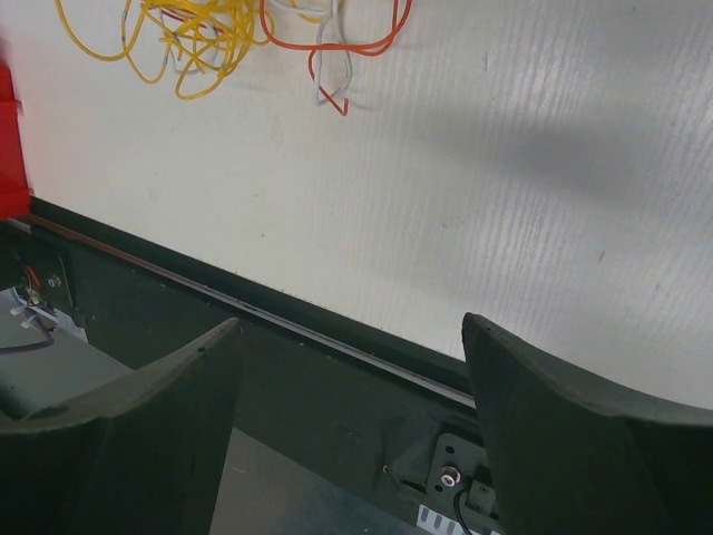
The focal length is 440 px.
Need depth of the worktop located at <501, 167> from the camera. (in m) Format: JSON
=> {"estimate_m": 0.217}
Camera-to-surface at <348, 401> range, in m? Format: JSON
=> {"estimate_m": 0.328}
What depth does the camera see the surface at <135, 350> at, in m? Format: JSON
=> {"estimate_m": 0.448}
